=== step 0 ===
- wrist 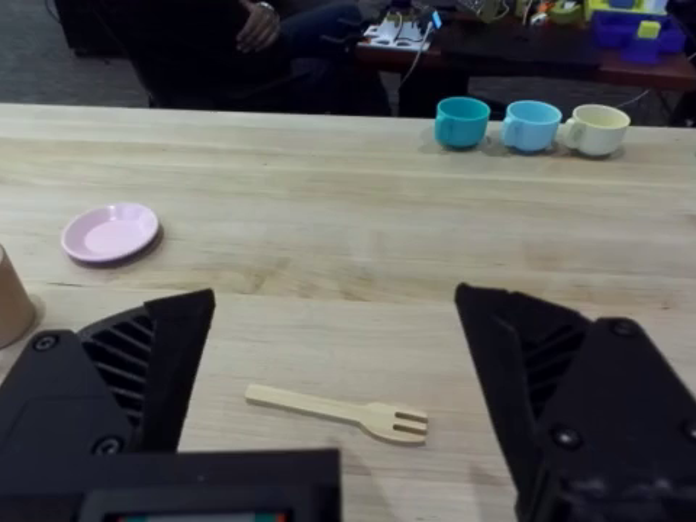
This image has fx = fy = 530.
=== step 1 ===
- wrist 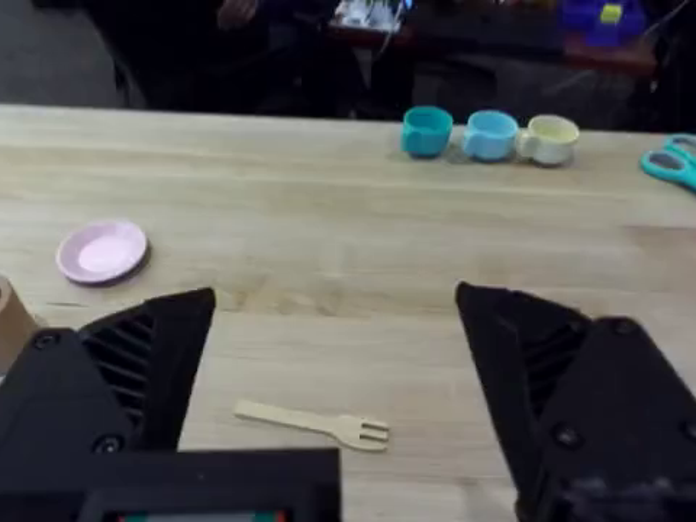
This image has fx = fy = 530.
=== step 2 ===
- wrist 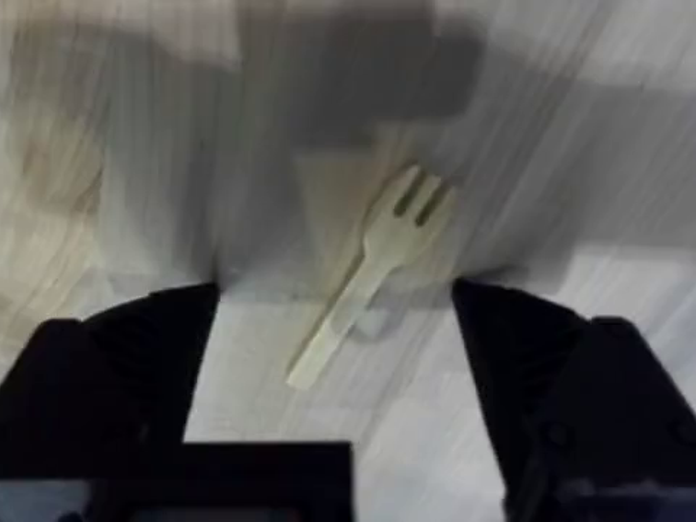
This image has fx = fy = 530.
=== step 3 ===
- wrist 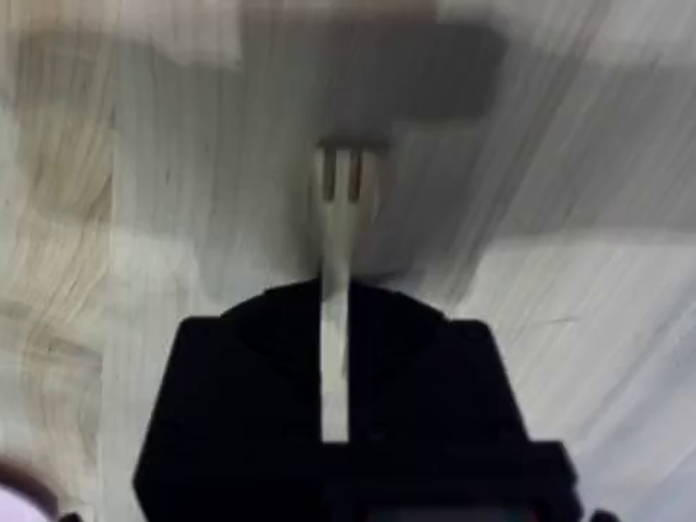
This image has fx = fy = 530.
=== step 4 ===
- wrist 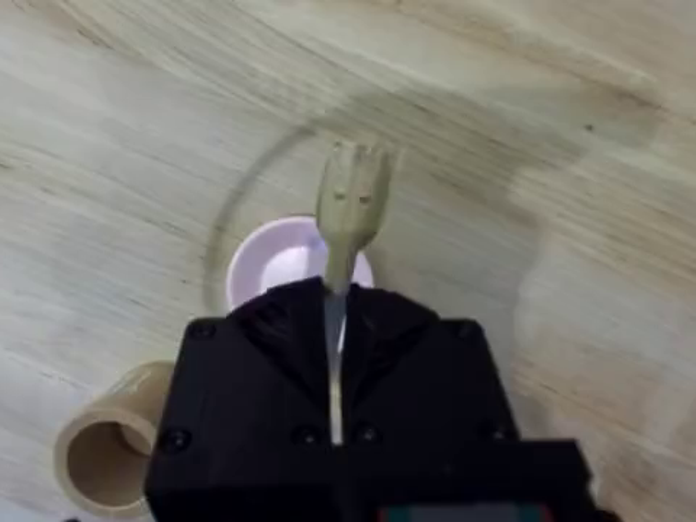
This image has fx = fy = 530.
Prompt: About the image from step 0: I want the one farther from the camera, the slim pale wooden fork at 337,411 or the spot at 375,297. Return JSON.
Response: {"estimate": "spot at 375,297"}

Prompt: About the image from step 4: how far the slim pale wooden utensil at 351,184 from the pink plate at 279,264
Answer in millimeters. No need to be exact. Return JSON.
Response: {"estimate_mm": 110}

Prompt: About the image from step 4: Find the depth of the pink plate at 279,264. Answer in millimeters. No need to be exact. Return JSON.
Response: {"estimate_mm": 287}

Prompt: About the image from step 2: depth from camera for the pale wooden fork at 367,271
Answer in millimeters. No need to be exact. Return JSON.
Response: {"estimate_mm": 203}

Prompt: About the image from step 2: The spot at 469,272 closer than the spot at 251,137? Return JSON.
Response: {"estimate": false}

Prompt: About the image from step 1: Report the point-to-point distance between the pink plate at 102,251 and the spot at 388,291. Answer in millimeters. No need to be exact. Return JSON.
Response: {"estimate_mm": 267}

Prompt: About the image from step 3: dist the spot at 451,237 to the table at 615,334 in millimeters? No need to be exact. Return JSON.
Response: {"estimate_mm": 88}

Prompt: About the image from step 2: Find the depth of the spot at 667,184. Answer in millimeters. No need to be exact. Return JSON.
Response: {"estimate_mm": 189}

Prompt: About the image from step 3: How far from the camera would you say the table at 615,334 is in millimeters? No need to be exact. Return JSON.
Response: {"estimate_mm": 226}

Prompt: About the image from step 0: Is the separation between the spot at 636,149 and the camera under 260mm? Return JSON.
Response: {"estimate": false}

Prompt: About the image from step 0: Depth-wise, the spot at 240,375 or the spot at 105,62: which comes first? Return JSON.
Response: {"estimate": "spot at 240,375"}

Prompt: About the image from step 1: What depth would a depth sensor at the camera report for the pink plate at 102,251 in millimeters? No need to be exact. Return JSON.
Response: {"estimate_mm": 487}

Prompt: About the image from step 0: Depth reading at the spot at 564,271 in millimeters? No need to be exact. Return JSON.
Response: {"estimate_mm": 436}

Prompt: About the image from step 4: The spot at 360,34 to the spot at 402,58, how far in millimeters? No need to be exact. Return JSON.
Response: {"estimate_mm": 25}

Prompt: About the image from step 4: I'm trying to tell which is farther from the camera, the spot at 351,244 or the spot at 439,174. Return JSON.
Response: {"estimate": "spot at 439,174"}

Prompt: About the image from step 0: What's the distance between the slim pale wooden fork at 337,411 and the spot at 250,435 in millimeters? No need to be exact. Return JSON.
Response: {"estimate_mm": 54}

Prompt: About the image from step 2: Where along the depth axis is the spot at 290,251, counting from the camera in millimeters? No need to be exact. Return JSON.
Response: {"estimate_mm": 199}

